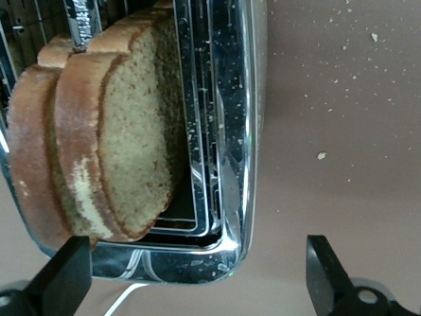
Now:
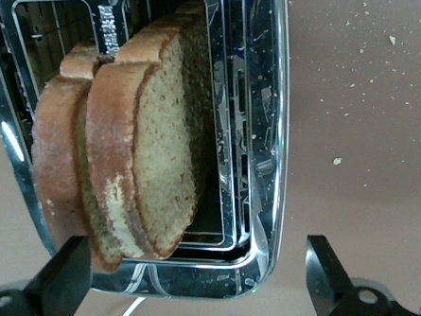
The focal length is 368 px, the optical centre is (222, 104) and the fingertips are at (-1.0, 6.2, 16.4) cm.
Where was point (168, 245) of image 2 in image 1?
[139, 228]
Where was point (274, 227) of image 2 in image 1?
[245, 214]
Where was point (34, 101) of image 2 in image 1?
[12, 89]
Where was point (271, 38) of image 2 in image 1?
[235, 32]
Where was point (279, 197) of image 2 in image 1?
[249, 185]
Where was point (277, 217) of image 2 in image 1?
[248, 204]
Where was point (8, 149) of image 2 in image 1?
out of view
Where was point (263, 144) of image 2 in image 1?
[230, 133]
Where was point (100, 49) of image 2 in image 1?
[76, 41]
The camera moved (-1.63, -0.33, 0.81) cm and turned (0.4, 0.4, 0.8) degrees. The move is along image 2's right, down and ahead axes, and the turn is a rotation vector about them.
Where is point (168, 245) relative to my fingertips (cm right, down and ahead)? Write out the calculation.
In image 1: (139, 228)
Lens distortion: small
With the camera's turn undone = (139, 228) rotated by (-0.4, -0.4, -0.8) degrees = (138, 232)
Shift in x = 138 − 168 = -30 px
Pixels from centre = 138 − 222 = -84 px
Depth = (focal length × move right − pixels from centre × move ahead) ÷ shift = (368 × (-1.63) − (-84) × 0.81) ÷ (-30) = (-599.84 − (-68.04)) ÷ (-30) = -531.8 ÷ (-30) = 17.7 cm
Right of the camera = (x − centre x) × depth ÷ focal length = (168 − 222) × 17.7 ÷ 368 = -2.6 cm
Down from the camera = (y − centre y) × depth ÷ focal length = (245 − 104) × 17.7 ÷ 368 = 6.8 cm
From the fingertips = (right, down, depth) − fingertips = (-2.6, 6.8, 17.7) − (-1.0, 6.2, 16.4) = (-1.6, 0.6, 1.3) cm
Between the fingers? maybe
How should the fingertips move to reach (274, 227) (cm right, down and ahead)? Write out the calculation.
In image 1: (245, 214)
Lens distortion: small
With the camera's turn undone = (245, 214) rotated by (-0.4, -0.4, -0.8) degrees = (244, 216)
Shift in x = 244 − 274 = -30 px
Pixels from centre = 244 − 222 = 22 px
Depth = (focal length × move right − pixels from centre × move ahead) ÷ shift = (368 × (-1.63) − 22 × 0.81) ÷ (-30) = (-599.84 − 17.82) ÷ (-30) = -617.66 ÷ (-30) = 20.6 cm
Right of the camera = (x − centre x) × depth ÷ focal length = (274 − 222) × 20.6 ÷ 368 = 2.9 cm
Down from the camera = (y − centre y) × depth ÷ focal length = (227 − 104) × 20.6 ÷ 368 = 6.9 cm
From the fingertips = (right, down, depth) − fingertips = (2.9, 6.9, 20.6) − (-1.0, 6.2, 16.4) = (3.9, 0.7, 4.2) cm
Between the fingers? no
